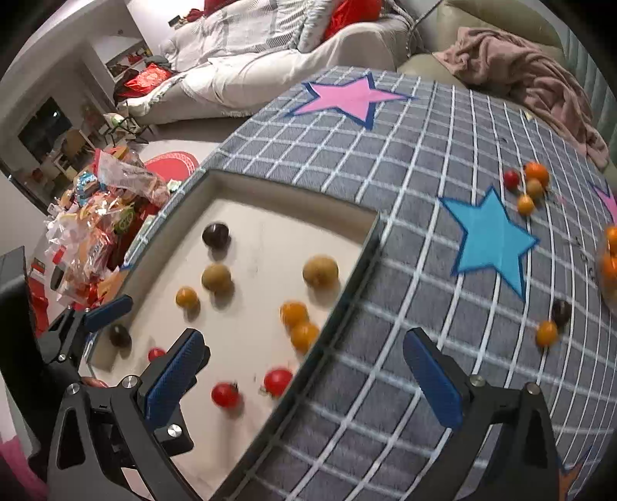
- Where along the depth axis is the point at (481, 138), counting from the camera in centimeters? Leave out the unit.
= 23.5
- The point at (372, 177) — depth in centimeters? Leave out the unit.
= 23.6
- Depth to the point at (427, 215), please. In centimeters, please. Leave out the unit.
= 20.1
